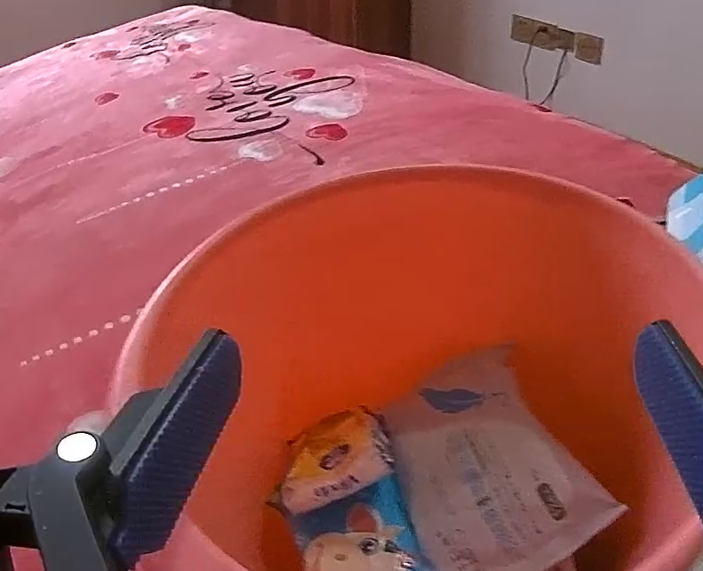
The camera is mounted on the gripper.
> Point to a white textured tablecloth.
can't see any white textured tablecloth
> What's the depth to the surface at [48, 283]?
0.560 meters
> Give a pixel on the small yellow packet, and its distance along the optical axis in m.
[338, 460], 0.243 meters
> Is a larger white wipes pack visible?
yes
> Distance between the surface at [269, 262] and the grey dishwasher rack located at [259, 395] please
no grey dishwasher rack in view
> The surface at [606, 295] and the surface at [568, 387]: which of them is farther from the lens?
the surface at [568, 387]
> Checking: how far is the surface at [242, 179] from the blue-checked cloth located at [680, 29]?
not in view
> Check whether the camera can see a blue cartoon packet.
yes
